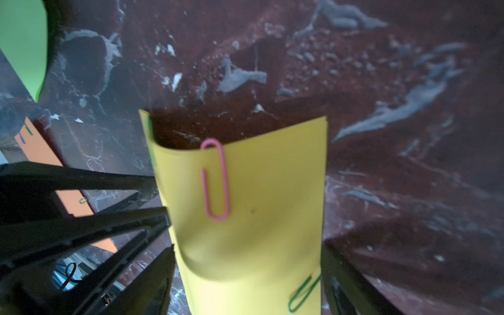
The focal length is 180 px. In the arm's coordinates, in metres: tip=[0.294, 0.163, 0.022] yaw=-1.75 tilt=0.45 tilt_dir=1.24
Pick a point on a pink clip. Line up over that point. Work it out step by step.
Pink clip: pixel (210, 141)
Going straight down, the gripper lands at: (262, 229)
Gap right in the image ≈ -0.033 m
Gap up in the image ≈ 0.051 m
Image right, in the arm's axes = (cos(yaw), sin(yaw)) = (cos(-1.75), sin(-1.75)) = (-0.178, -0.984)
Image up, in the arm's axes = (-sin(yaw), cos(yaw)) = (0.984, -0.178)
Move = gap right × image right + gap up × image up = -0.033 × (-0.178, -0.984) + 0.051 × (0.984, -0.178) = (0.056, 0.023) m
Goal = tip + move = (0.294, 0.163) + (0.056, 0.023) = (0.350, 0.186) m
Length of the move = √(0.056² + 0.023²) = 0.061 m
Lined up before the move (within 0.02 m)? 0.061 ≥ 0.02, so no
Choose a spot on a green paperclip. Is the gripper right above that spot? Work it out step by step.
Green paperclip: pixel (319, 278)
Going straight down, the gripper lands at: (262, 229)
Gap right in the image ≈ 0.036 m
Gap up in the image ≈ -0.019 m
Image right, in the arm's axes = (cos(yaw), sin(yaw)) = (cos(-1.75), sin(-1.75)) = (-0.178, -0.984)
Image up, in the arm's axes = (-sin(yaw), cos(yaw)) = (0.984, -0.178)
Move = gap right × image right + gap up × image up = 0.036 × (-0.178, -0.984) + (-0.019) × (0.984, -0.178) = (-0.025, -0.032) m
Goal = tip + move = (0.294, 0.163) + (-0.025, -0.032) = (0.269, 0.131) m
Length of the move = √((-0.025)² + (-0.032)²) = 0.041 m
Lined up (within 0.02 m)? 0.041 ≥ 0.02, so no
